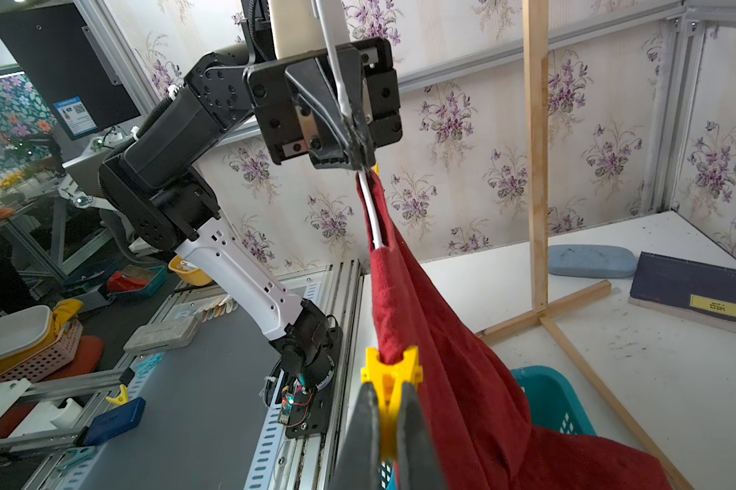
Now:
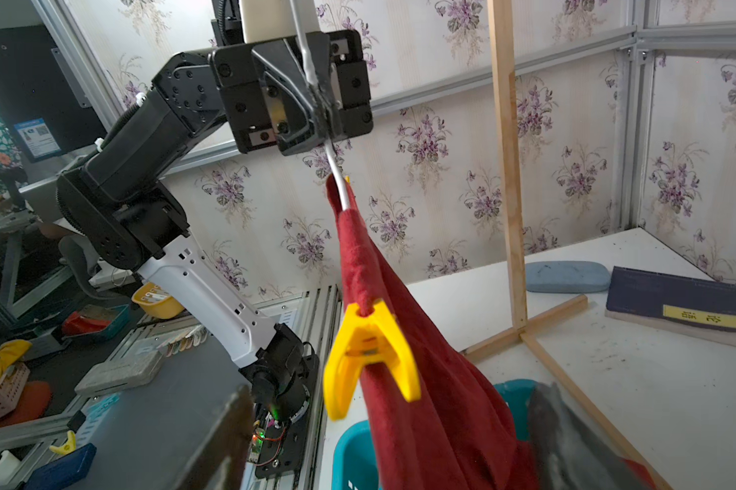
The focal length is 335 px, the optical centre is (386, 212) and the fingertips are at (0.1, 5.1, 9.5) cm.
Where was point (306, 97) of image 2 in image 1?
[341, 129]
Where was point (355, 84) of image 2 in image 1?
[385, 94]
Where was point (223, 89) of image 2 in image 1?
[258, 108]
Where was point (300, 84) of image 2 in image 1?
[335, 115]
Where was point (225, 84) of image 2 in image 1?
[260, 104]
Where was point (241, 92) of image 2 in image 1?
[274, 108]
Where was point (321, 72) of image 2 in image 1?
[354, 99]
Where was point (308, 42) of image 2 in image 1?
[341, 70]
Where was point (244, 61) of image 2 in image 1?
[277, 79]
